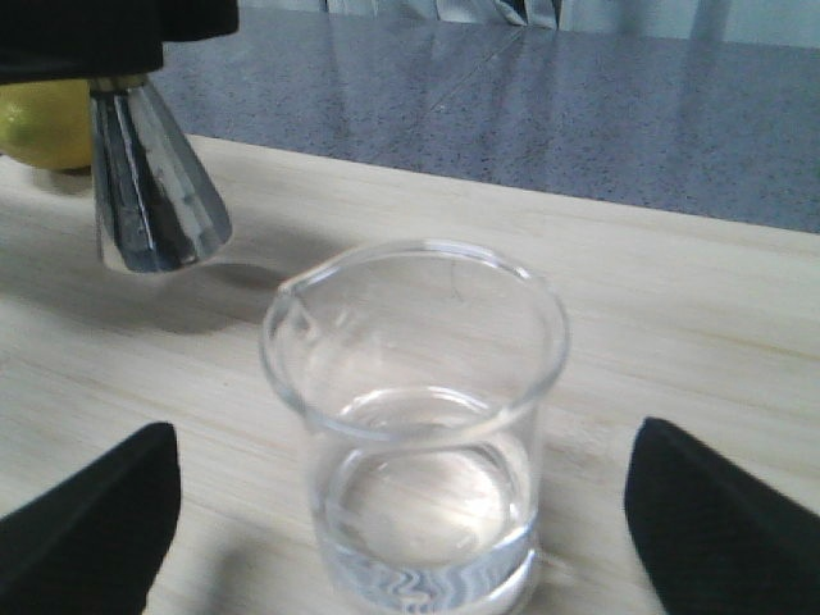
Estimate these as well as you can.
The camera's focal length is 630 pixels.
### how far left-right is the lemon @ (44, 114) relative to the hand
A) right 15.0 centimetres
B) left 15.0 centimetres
B

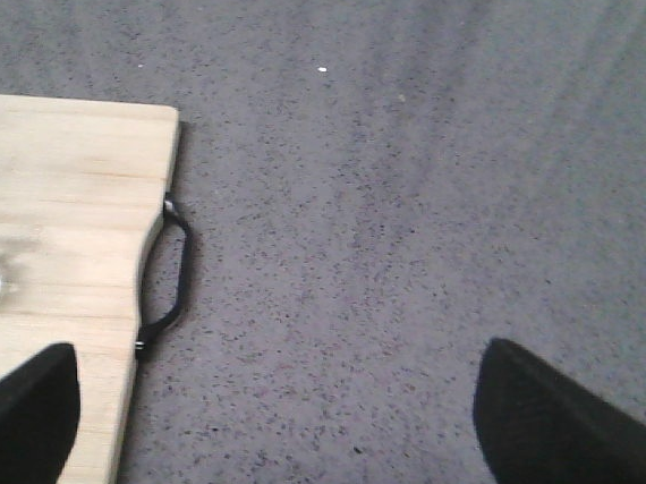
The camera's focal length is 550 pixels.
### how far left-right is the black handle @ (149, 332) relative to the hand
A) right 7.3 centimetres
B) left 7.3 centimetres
B

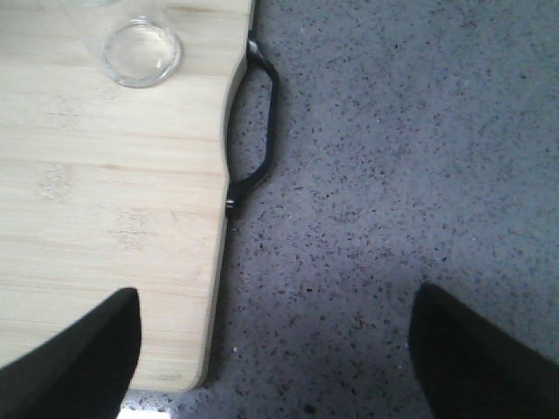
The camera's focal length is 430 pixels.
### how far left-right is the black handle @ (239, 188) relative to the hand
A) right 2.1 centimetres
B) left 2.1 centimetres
B

